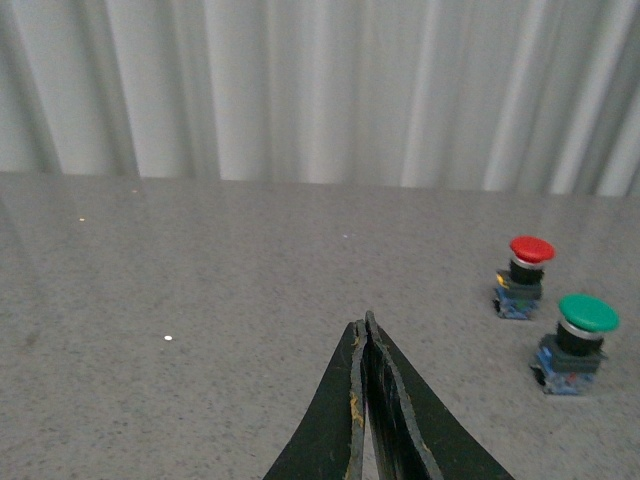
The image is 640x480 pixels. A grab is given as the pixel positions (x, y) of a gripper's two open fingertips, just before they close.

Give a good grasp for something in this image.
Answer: [[533, 323], [623, 360]]

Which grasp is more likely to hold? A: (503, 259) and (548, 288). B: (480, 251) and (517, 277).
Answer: A

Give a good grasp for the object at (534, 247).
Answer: [[504, 260], [545, 288]]

